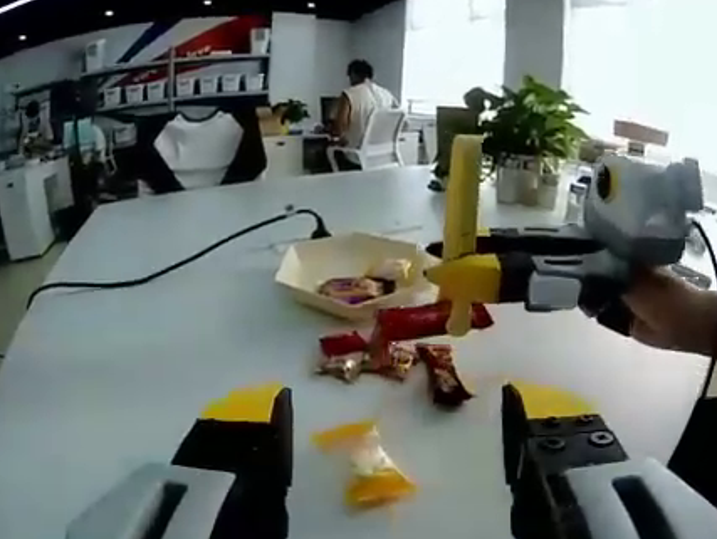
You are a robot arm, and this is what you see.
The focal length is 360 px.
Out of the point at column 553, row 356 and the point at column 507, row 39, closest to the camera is the point at column 553, row 356.
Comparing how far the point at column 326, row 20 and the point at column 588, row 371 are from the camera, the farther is the point at column 326, row 20.
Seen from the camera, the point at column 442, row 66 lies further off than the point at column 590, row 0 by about 1.6 meters.
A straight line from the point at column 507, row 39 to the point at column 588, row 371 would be 3.1 meters long.
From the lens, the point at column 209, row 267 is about 0.5 meters away.
